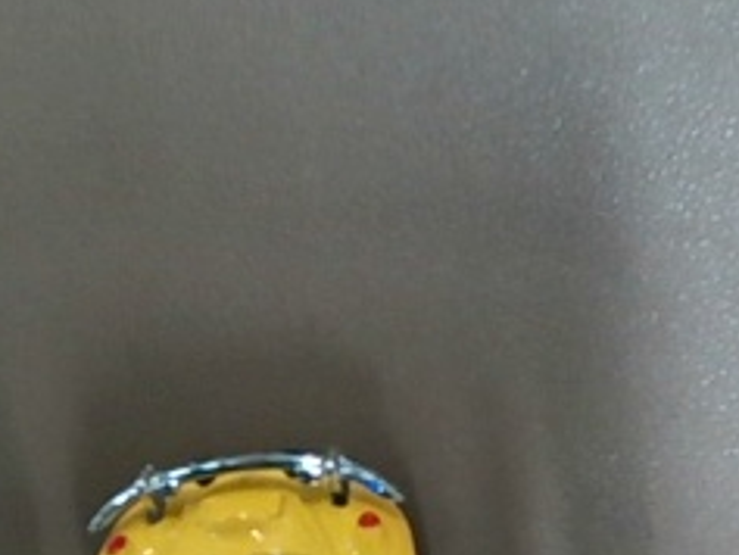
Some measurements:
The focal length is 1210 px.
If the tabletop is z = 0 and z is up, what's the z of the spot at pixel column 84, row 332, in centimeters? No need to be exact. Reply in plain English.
The spot at pixel column 84, row 332 is 0 cm above the tabletop.
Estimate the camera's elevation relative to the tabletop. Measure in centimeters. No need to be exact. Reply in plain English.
The lens's height over the tabletop is 16 cm.
